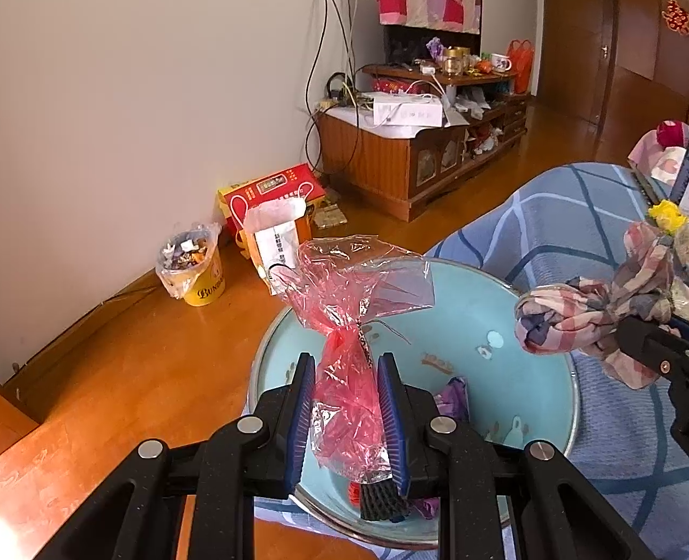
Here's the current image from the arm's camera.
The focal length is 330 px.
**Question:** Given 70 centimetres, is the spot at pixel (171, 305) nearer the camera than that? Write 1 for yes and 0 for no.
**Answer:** 0

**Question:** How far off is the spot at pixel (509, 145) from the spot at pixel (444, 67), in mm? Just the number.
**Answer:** 948

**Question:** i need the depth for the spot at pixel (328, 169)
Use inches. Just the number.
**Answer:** 56.6

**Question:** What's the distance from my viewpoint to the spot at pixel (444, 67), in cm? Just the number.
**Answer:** 113.1

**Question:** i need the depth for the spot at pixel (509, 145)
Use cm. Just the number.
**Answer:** 182.4

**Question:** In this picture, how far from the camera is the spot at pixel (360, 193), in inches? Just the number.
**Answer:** 54.9

